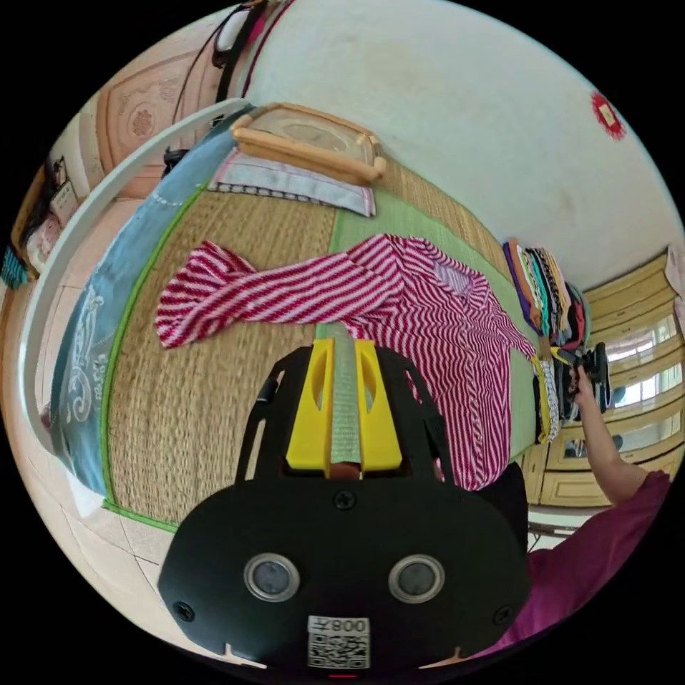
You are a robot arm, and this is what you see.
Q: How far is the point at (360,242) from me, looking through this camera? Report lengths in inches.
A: About 19.4 inches.
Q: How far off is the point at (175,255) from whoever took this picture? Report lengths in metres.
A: About 0.290 metres.
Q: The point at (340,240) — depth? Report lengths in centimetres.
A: About 46.7 centimetres.
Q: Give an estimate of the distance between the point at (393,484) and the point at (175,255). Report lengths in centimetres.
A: About 46.9 centimetres.
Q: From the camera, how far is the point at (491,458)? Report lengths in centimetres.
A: About 50.3 centimetres.
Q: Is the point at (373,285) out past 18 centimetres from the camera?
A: Yes.
